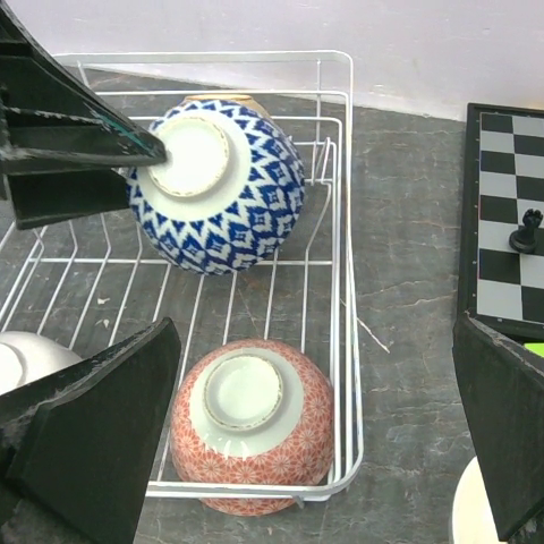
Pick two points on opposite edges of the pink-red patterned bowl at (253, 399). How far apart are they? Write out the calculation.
True size ≈ 8.8 cm
Edges: (252, 340), (252, 483)
Size in the image = 483 - 340 = 143 px
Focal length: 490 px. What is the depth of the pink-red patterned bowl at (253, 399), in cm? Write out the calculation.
Depth = focal length · true size / size in the image = 490 · 8.8 / 143 = 30.2 cm
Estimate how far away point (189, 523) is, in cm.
32.0
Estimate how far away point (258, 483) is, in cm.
28.0
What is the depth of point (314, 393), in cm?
30.6
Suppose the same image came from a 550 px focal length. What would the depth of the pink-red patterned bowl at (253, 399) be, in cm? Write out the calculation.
Depth = focal length · true size / size in the image = 550 · 8.8 / 143 = 33.8 cm
